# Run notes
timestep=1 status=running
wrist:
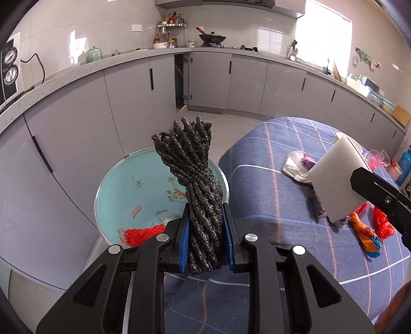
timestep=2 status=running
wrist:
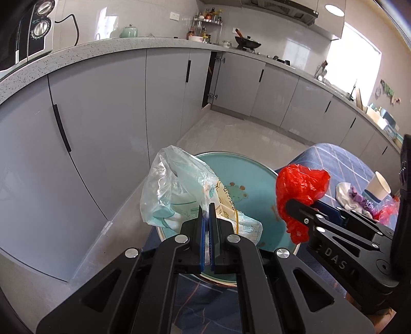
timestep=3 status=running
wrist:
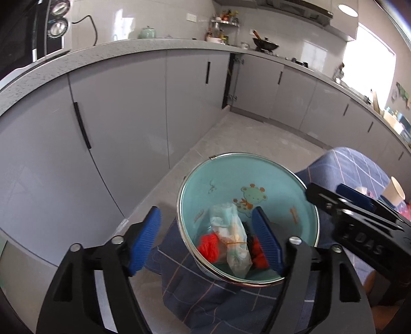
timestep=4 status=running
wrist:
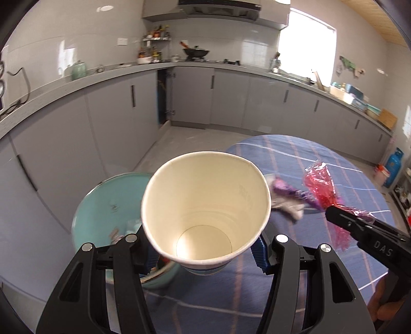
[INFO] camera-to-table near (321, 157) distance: 40.3 cm
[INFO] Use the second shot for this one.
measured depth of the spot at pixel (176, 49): 61.0 cm
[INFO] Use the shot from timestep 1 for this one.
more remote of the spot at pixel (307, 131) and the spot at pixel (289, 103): The spot at pixel (289, 103)
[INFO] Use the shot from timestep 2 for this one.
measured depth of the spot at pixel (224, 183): 33.4 cm
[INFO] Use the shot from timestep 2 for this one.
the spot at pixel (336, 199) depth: 22.2 cm
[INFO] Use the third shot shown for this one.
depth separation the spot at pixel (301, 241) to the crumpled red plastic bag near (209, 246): 20.7 cm
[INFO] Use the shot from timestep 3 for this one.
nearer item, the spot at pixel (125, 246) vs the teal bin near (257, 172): The spot at pixel (125, 246)
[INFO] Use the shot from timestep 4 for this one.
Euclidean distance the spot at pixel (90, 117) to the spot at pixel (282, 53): 225.7 cm
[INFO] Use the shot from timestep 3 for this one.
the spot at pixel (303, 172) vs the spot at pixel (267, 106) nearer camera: The spot at pixel (303, 172)
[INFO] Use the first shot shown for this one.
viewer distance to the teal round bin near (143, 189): 34.8 cm
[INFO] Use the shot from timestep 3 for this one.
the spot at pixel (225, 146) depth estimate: 131.7 cm
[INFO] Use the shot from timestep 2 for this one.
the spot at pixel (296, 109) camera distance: 145.4 cm
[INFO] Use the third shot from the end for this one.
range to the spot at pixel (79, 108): 31.0 cm
